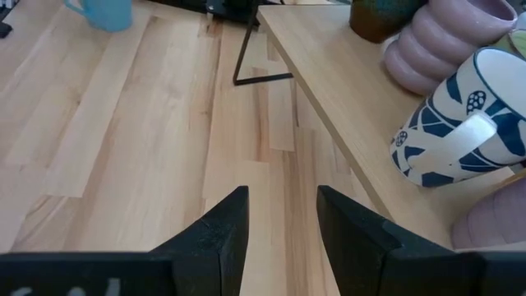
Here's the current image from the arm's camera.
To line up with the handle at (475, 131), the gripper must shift right.
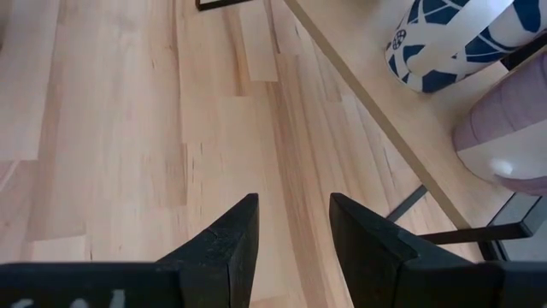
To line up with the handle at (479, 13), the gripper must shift right.
